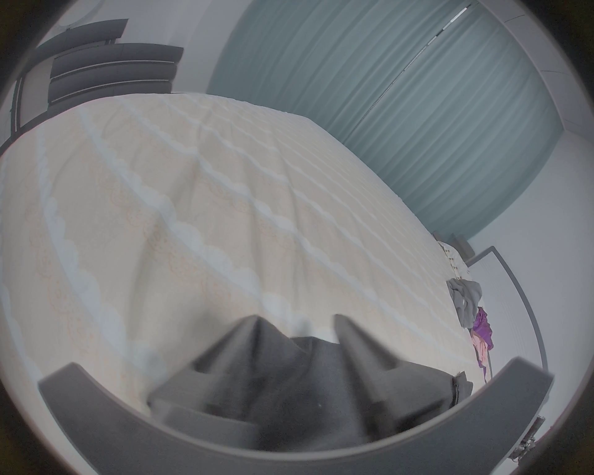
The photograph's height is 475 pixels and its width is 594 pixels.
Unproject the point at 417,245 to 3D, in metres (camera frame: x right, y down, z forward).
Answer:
(0.438, 0.028, 0.495)

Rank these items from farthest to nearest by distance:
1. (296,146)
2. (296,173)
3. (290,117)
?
(290,117)
(296,146)
(296,173)

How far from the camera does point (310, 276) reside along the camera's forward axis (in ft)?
0.482

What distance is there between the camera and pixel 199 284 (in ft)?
0.300

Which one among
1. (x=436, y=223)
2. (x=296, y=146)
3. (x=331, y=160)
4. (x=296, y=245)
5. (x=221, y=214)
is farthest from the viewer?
(x=436, y=223)

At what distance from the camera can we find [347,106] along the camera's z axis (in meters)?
1.073

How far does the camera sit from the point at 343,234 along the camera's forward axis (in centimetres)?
22.5

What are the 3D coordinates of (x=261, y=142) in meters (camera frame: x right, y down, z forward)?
(-0.064, -0.179, 0.270)

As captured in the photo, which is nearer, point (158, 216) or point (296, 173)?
point (158, 216)

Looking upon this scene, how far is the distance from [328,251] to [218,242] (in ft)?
0.391

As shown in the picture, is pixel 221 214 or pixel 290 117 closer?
pixel 221 214

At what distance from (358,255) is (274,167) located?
17.9 centimetres

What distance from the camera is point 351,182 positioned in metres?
0.432

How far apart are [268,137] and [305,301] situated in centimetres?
32.4

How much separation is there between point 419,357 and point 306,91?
1728 millimetres

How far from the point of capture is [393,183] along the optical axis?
1.298m

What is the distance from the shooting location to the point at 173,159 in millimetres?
132

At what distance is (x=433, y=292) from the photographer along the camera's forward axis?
336 mm

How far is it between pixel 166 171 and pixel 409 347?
1.151 feet

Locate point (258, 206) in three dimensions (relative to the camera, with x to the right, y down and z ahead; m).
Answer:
(-0.039, -0.033, 0.162)

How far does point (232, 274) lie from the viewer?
0.108m

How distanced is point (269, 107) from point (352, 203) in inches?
61.38

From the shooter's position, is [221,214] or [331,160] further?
[331,160]
